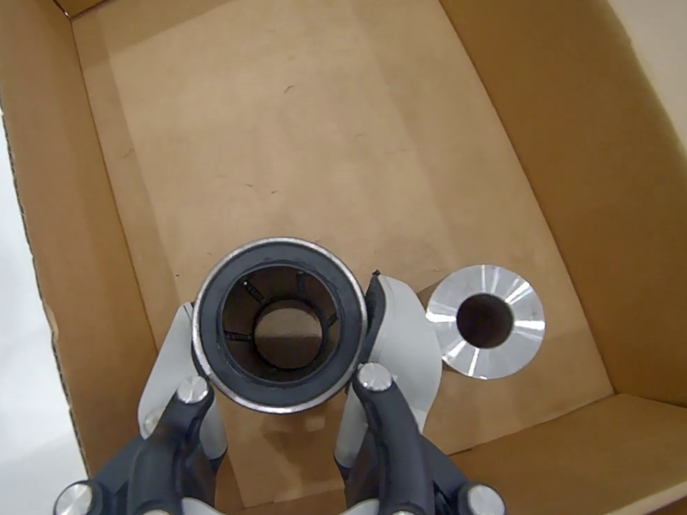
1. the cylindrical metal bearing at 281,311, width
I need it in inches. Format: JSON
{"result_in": 2.0}
